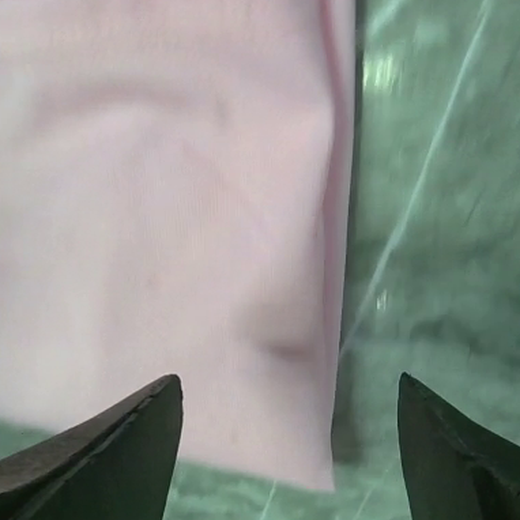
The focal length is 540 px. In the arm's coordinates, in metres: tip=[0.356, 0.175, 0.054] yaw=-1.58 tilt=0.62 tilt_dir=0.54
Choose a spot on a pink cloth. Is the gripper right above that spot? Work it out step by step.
Pink cloth: at (102, 181)
Where the gripper would land: (319, 353)
Error right in the picture ≈ -0.074 m
Error up in the picture ≈ 0.052 m
Picture right, in the arm's axes = (cos(yaw), sin(yaw)) = (cos(-1.58), sin(-1.58)) = (-0.009, -1.000)
Picture up, in the arm's axes = (-sin(yaw), cos(yaw)) = (1.000, -0.009)
Move = error right × picture right + error up × picture up = -0.074 × (-0.009, -1.000) + 0.052 × (1.000, -0.009) = (0.053, 0.074) m
Goal = tip + move = (0.356, 0.175) + (0.053, 0.074) = (0.409, 0.249) m
Length of the move = √(0.053² + 0.074²) = 0.091 m
Lined up (within 0.02 m)? 0.091 ≥ 0.02, so no
